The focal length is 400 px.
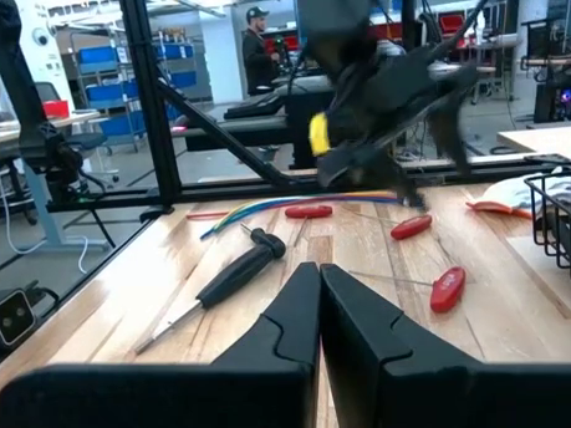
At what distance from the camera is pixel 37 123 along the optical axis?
0.777 metres

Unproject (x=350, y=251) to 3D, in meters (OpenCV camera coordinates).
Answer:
(0.085, 0.050, 0.528)

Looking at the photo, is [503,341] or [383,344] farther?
[503,341]

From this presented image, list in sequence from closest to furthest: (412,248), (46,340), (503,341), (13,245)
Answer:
(503,341), (46,340), (412,248), (13,245)

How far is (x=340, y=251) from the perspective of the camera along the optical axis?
531 millimetres

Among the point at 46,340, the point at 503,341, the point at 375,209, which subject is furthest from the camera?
the point at 375,209

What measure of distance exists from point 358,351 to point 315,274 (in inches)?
1.16

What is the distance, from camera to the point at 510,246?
0.496 m

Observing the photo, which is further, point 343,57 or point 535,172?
point 535,172

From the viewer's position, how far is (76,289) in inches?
20.00

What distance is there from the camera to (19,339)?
40.1cm

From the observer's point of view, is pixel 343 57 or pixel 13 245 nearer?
pixel 343 57

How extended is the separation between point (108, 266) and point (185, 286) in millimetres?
149

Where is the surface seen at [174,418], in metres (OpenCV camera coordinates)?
(-0.010, 0.018, 0.035)

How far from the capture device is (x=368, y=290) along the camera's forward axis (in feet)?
0.282

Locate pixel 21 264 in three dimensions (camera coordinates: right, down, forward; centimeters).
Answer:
(-179.1, 34.2, 267.1)

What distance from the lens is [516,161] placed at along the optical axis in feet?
2.536

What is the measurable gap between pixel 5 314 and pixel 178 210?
1.273 ft

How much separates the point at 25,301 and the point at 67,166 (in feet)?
1.675

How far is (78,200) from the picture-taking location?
0.854m

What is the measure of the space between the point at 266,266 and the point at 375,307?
1.453 feet

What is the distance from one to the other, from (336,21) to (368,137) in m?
0.105

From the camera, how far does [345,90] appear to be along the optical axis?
15.16 inches
